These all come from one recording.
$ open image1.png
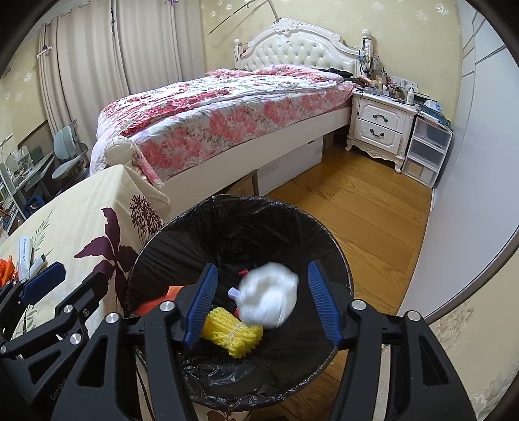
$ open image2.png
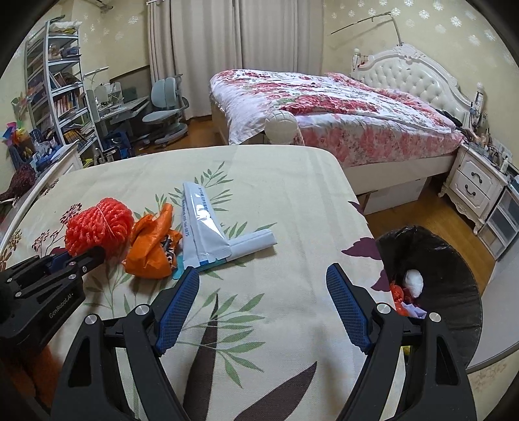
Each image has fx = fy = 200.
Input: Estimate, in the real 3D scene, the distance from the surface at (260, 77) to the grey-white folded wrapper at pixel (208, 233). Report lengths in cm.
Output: 195.3
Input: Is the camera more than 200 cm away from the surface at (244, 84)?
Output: no
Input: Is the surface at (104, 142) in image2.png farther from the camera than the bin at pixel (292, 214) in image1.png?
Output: yes
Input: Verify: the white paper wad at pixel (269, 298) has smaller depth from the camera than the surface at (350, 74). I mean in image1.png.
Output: yes
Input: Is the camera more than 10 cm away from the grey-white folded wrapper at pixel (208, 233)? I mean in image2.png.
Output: yes
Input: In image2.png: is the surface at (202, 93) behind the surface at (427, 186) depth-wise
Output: yes
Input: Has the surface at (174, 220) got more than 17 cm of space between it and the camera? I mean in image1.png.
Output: yes
